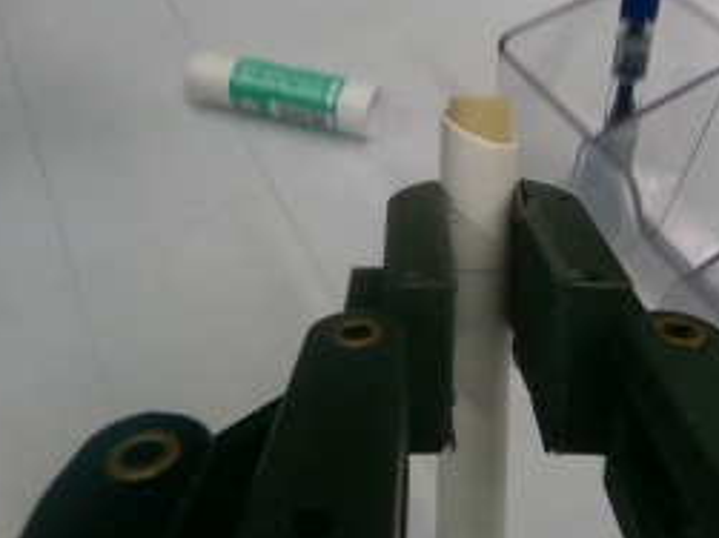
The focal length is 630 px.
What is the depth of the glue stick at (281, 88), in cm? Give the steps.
Actual span ≈ 2.9 cm
Edges: (274, 122), (287, 63)
Span in pixels = sqrt((287 - 274)^2 + (122 - 63)^2) = 60 px
Depth = focal length * actual span / span in pixels = 630 * 2.9 / 60 = 30.4 cm
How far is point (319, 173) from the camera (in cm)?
29.1
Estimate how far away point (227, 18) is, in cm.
35.9
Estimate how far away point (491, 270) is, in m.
0.09
